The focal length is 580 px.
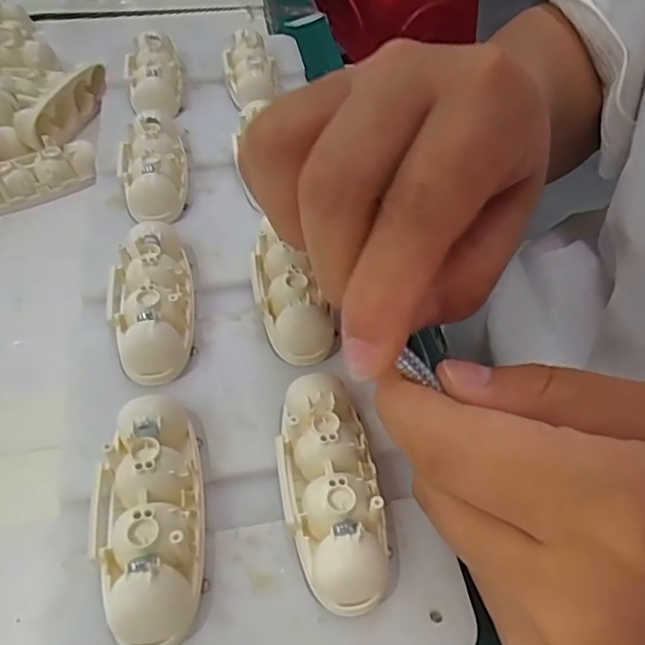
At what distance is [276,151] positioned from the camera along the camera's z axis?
0.444ft

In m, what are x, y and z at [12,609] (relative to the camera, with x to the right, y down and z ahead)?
(-0.082, 0.076, 0.154)

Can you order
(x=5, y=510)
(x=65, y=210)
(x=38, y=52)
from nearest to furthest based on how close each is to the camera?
(x=5, y=510), (x=65, y=210), (x=38, y=52)

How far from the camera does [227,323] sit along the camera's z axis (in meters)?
0.194

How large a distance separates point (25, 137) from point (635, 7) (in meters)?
0.279

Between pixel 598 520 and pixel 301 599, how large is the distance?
7.4 centimetres

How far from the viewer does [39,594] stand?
156 mm

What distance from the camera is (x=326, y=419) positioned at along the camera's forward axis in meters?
0.157

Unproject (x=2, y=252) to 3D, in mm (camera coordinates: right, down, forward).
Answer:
(-133, -29, 247)

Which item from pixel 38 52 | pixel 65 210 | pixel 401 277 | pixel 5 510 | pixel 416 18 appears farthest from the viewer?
pixel 416 18

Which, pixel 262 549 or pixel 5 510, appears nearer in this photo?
pixel 262 549

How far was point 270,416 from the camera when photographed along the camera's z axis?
171 mm

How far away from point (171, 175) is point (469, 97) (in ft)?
0.438

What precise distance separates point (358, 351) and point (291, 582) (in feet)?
0.198

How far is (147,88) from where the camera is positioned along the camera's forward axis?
271 mm

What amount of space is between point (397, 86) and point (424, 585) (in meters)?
0.120

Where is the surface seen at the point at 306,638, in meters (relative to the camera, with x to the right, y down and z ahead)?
(-0.004, 0.074, 0.133)

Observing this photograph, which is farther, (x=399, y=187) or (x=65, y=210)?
(x=65, y=210)

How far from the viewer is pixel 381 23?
1.241 meters

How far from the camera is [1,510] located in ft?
0.564

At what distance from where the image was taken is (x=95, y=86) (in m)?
0.304

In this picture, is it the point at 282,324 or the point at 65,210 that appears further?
the point at 65,210

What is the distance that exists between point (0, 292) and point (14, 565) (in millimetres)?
112
